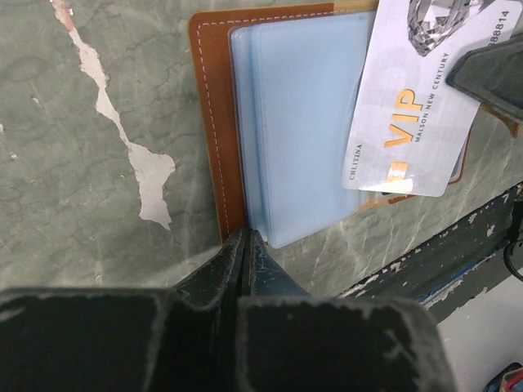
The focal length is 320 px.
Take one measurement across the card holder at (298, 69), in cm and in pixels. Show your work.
Real span ~ 9.2 cm
Edges: (301, 20), (319, 229)
Span in the image = sqrt((319 - 301)**2 + (229 - 20)**2) = 210 px
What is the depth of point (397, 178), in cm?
15.9
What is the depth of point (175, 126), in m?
0.120
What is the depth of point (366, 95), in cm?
13.6
